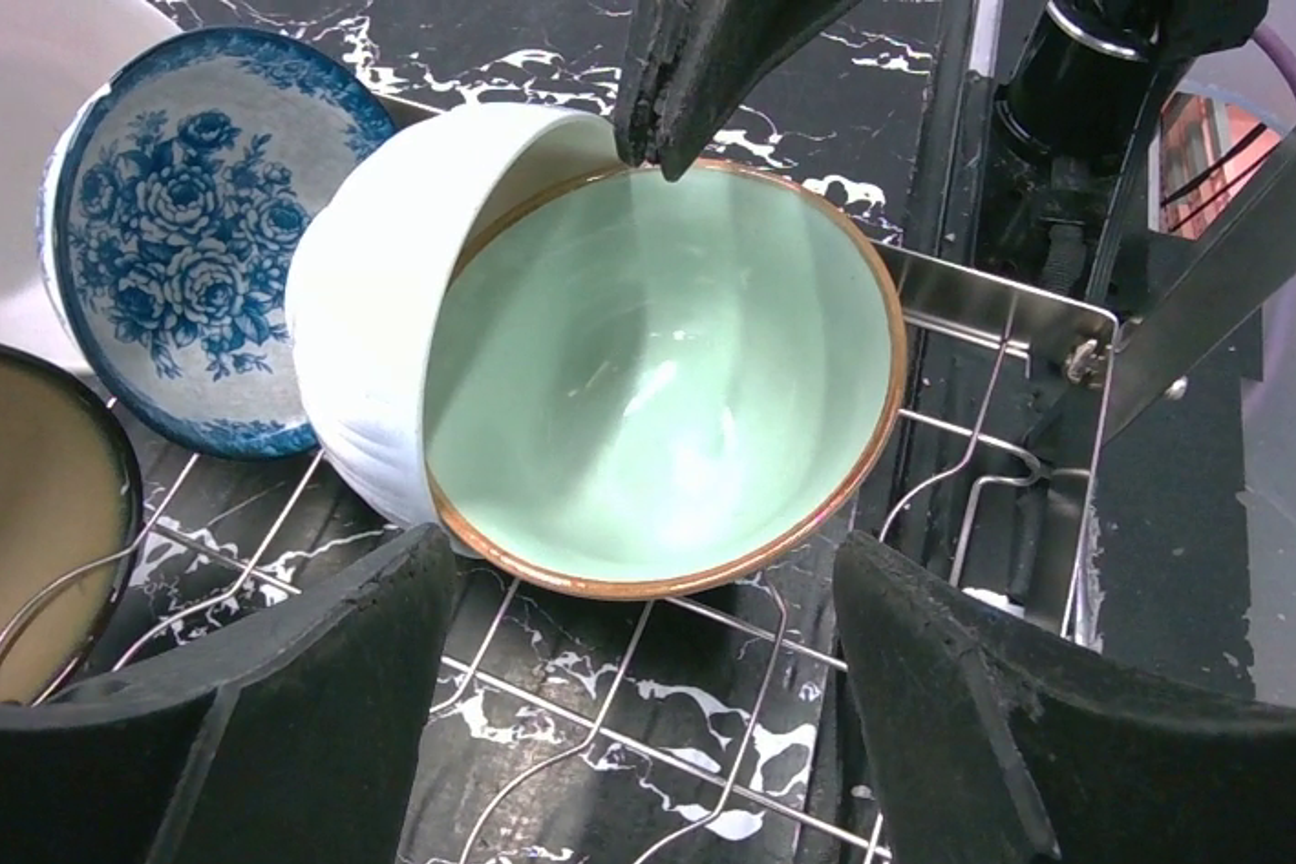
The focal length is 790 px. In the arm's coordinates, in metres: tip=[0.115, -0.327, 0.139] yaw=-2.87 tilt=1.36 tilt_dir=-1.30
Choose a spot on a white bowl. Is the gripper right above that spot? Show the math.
White bowl: pixel (488, 154)
Going straight down, the gripper lands at: (645, 569)
Offset right in the picture ≈ -0.030 m
Offset up in the picture ≈ 0.074 m
Picture right, in the arm's axes = (cos(yaw), sin(yaw)) = (cos(-2.87), sin(-2.87)) = (-0.963, -0.268)
Picture up, in the arm's axes = (-sin(yaw), cos(yaw)) = (0.268, -0.963)
Move = offset right × picture right + offset up × picture up = -0.030 × (-0.963, -0.268) + 0.074 × (0.268, -0.963) = (0.049, -0.063) m
Goal = tip + move = (0.115, -0.327) + (0.049, -0.063) = (0.164, -0.390) m
Length of the move = √(0.049² + (-0.063)²) = 0.080 m
Lined up (within 0.02 m)? 0.080 ≥ 0.02, so no
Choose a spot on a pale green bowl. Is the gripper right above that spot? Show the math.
Pale green bowl: pixel (666, 375)
Going straight down, the gripper lands at: (645, 569)
Offset right in the picture ≈ 0.005 m
Offset up in the picture ≈ 0.062 m
Picture right, in the arm's axes = (cos(yaw), sin(yaw)) = (cos(-2.87), sin(-2.87)) = (-0.963, -0.268)
Picture up, in the arm's axes = (-sin(yaw), cos(yaw)) = (0.268, -0.963)
Move = offset right × picture right + offset up × picture up = 0.005 × (-0.963, -0.268) + 0.062 × (0.268, -0.963) = (0.012, -0.061) m
Goal = tip + move = (0.115, -0.327) + (0.012, -0.061) = (0.127, -0.388) m
Length of the move = √(0.012² + (-0.061)²) = 0.062 m
Lined up (within 0.02 m)? 0.062 ≥ 0.02, so no
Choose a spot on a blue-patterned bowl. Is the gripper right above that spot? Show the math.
Blue-patterned bowl: pixel (225, 132)
Going straight down, the gripper lands at: (645, 569)
Offset right in the picture ≈ -0.130 m
Offset up in the picture ≈ 0.143 m
Picture right, in the arm's axes = (cos(yaw), sin(yaw)) = (cos(-2.87), sin(-2.87)) = (-0.963, -0.268)
Picture up, in the arm's axes = (-sin(yaw), cos(yaw)) = (0.268, -0.963)
Move = offset right × picture right + offset up × picture up = -0.130 × (-0.963, -0.268) + 0.143 × (0.268, -0.963) = (0.164, -0.103) m
Goal = tip + move = (0.115, -0.327) + (0.164, -0.103) = (0.279, -0.430) m
Length of the move = √(0.164² + (-0.103)²) = 0.194 m
Lined up (within 0.02 m)? 0.194 ≥ 0.02, so no
